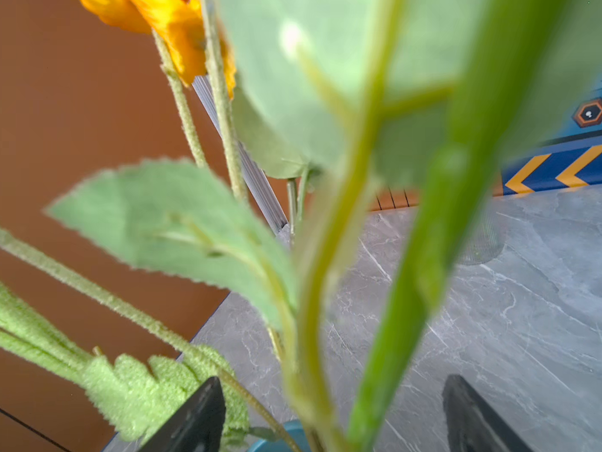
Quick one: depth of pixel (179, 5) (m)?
0.108 meters
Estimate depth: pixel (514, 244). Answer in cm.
42.4 centimeters
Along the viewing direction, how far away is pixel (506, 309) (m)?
0.351 meters
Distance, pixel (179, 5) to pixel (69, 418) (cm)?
66.2 centimeters
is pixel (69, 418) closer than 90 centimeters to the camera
Yep
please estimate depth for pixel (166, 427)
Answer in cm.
7.7 centimeters
